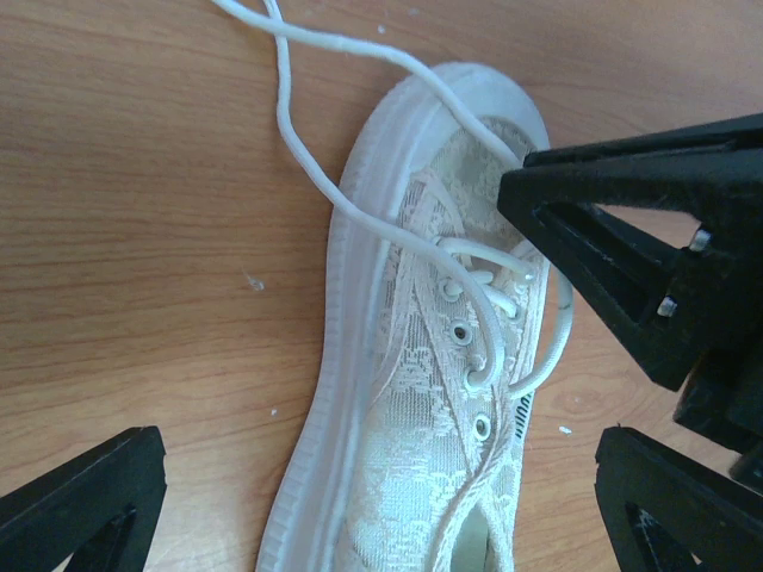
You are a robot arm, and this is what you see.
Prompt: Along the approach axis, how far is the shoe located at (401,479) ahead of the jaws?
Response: 28 millimetres in the pointing direction.

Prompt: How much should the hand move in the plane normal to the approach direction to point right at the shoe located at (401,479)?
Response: Move the gripper 6 millimetres right and 36 millimetres down.

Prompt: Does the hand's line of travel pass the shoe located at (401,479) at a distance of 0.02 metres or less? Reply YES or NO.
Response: NO

